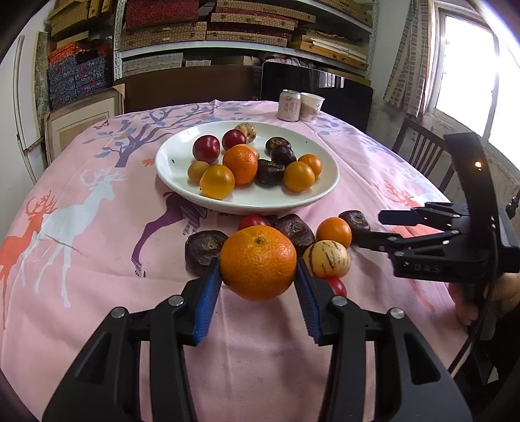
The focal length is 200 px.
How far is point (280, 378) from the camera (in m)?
0.100
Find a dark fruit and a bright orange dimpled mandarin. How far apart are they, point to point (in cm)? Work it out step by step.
Dark fruit: pixel (203, 246), depth ≈ 15.7 cm
Bright orange dimpled mandarin: pixel (217, 180), depth ≈ 20.3 cm
Difference in the image plane ≈ 6.1 cm
Depth difference = 20.3 - 15.7 = 4.6 cm
Distance = √(difference in the image plane² + depth difference²) = √(6.1² + 4.6²) = 7.6 cm
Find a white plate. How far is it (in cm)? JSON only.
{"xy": [252, 198], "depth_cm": 23.3}
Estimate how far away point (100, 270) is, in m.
0.138
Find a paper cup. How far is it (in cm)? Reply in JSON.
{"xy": [311, 103], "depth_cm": 50.2}
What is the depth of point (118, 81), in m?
0.791
